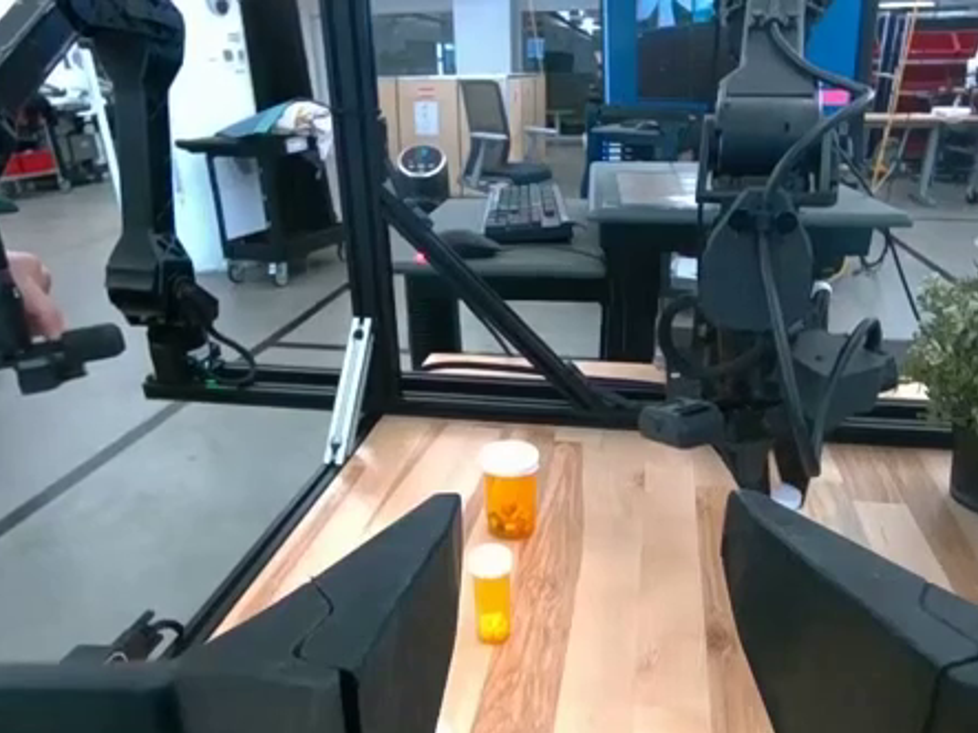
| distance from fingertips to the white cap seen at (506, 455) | 44.0 centimeters |
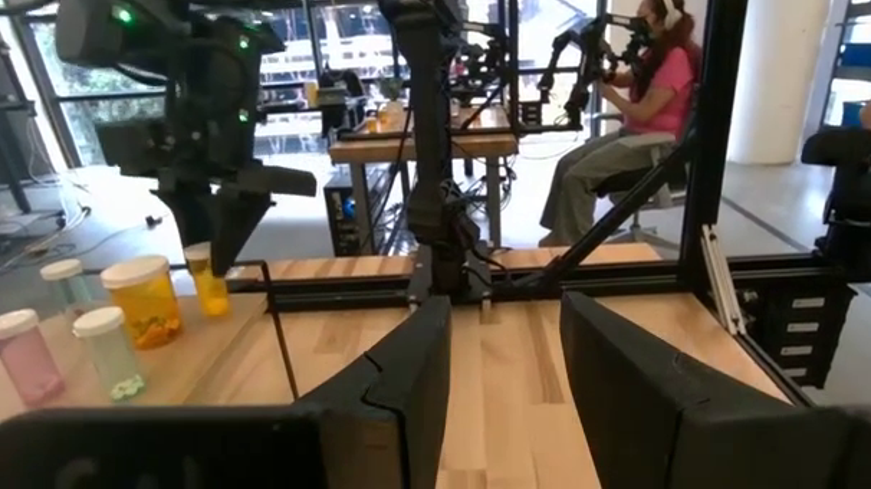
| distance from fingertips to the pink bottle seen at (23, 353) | 36.7 centimeters |
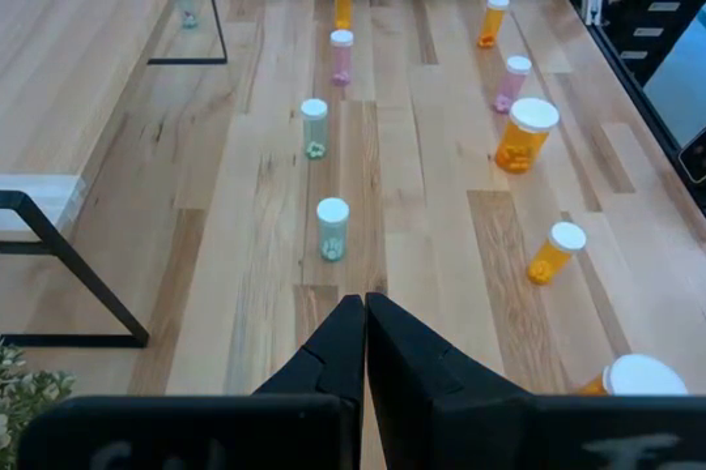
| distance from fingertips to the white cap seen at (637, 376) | 25.4 centimeters |
